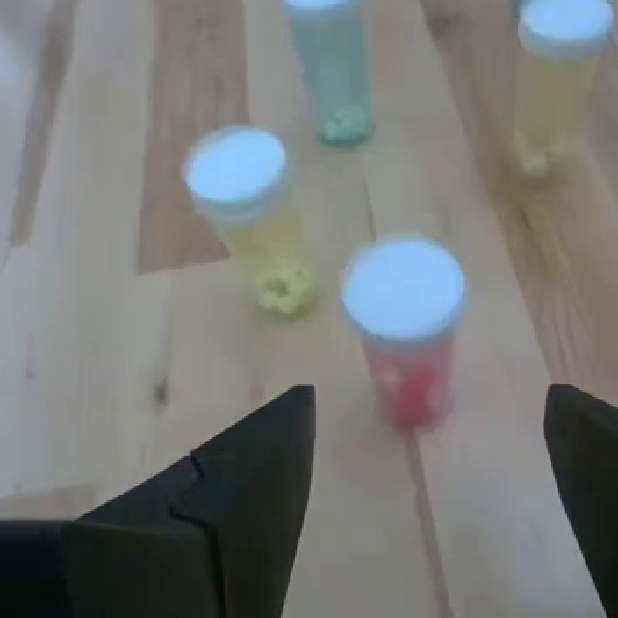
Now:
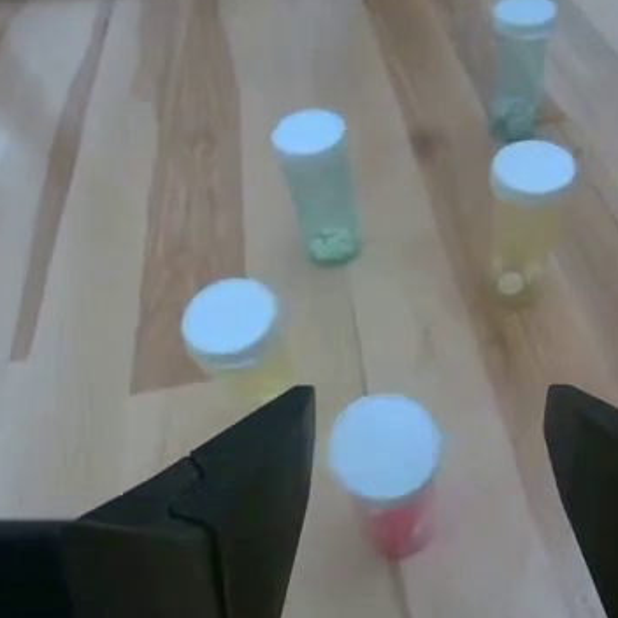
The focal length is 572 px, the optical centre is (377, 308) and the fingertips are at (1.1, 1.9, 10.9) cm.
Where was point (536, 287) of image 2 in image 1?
[561, 166]
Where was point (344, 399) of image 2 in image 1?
[360, 250]
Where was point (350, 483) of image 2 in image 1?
[363, 324]
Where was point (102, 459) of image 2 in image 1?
[109, 348]
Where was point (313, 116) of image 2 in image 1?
out of view
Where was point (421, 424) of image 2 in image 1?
[447, 269]
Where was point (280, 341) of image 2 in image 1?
[292, 197]
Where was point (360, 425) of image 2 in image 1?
[379, 269]
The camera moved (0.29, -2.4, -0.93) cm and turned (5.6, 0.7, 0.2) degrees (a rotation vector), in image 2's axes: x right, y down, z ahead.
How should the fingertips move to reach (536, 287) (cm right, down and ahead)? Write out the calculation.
Same point in image 1: (561, 166)
Lens distortion: small
With the camera's turn undone = (561, 166) rotated by (-5.6, -0.7, -0.2) degrees = (549, 224)
Disparity in y = 224 − 287 = -63 px
Pixels from centre = 224 − 308 = -84 px
Depth = (focal length × move down − pixels from centre × move ahead) / disparity = (572 × (-2.4) − (-84) × (-0.93)) / (-63) = (-1372.8 − 78.12) / (-63) = -1450.92 / (-63) = 23.0 cm
Right of the camera = (x − centre x) × depth / focal length = (536 − 377) × 23.0 / 572 = 6.4 cm
Down from the camera = (y − centre y) × depth / focal length = (287 − 308) × 23.0 / 572 = -0.8 cm
From the fingertips = (right, down, depth) − fingertips = (6.4, -0.8, 23.0) − (1.1, 1.9, 10.9) = (5.3, -2.7, 12.1) cm
Would closing now pinch that exact spot? no
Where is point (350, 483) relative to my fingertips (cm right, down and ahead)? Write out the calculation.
Same point in image 1: (363, 324)
Lens distortion: small
With the camera's turn undone = (363, 324) rotated by (-5.6, -0.7, -0.2) degrees = (356, 380)
Disparity in y = 380 − 483 = -103 px
Pixels from centre = 380 − 308 = 72 px
Depth = (focal length × move down − pixels from centre × move ahead) / disparity = (572 × (-2.4) − 72 × (-0.93)) / (-103) = (-1372.8 − (-66.96)) / (-103) = -1305.84 / (-103) = 12.7 cm
Right of the camera = (x − centre x) × depth / focal length = (350 − 377) × 12.7 / 572 = -0.6 cm
Down from the camera = (y − centre y) × depth / focal length = (483 − 308) × 12.7 / 572 = 3.9 cm
From the fingertips = (right, down, depth) − fingertips = (-0.6, 3.9, 12.7) − (1.1, 1.9, 10.9) = (-1.7, 2.0, 1.8) cm
Would closing now pinch that exact spot? no
